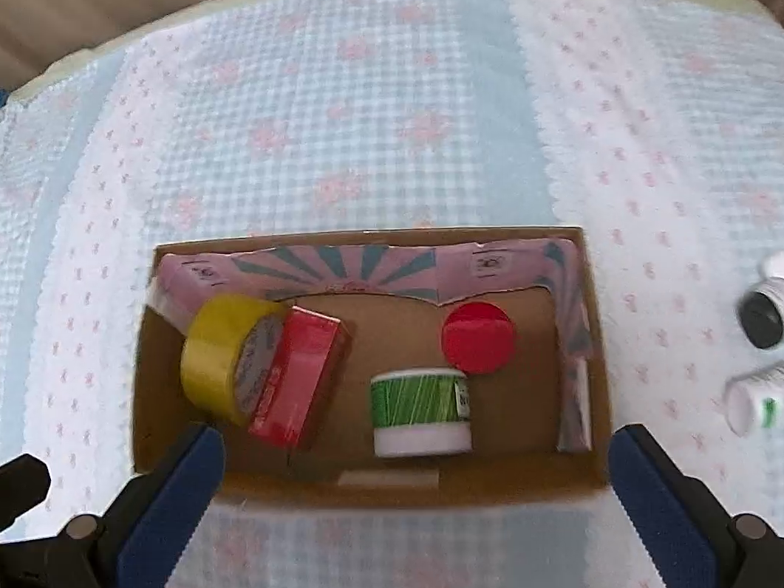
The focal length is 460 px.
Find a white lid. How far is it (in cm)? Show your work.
Position in the image: (420, 414)
Edges: (370, 417), (469, 409)
Size in pixels = sqrt((469 - 370)^2 + (417 - 409)^2) = 99 px
Physical size: about 6.4 cm
Depth = focal length * physical size / size in pixels = 460 * 6.4 / 99 = 29.7 cm
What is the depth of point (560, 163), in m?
0.38
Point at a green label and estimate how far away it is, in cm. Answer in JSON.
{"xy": [771, 394], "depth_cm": 25.8}
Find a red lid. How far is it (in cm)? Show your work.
Position in the image: (477, 337)
Edges: (440, 338), (516, 338)
Size in pixels = 516 - 440 = 76 px
Physical size: about 5.3 cm
Depth = focal length * physical size / size in pixels = 460 * 5.3 / 76 = 32.1 cm
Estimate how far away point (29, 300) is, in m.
0.41
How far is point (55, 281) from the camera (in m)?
0.41
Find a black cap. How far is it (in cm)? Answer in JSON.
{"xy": [766, 313], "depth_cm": 28.6}
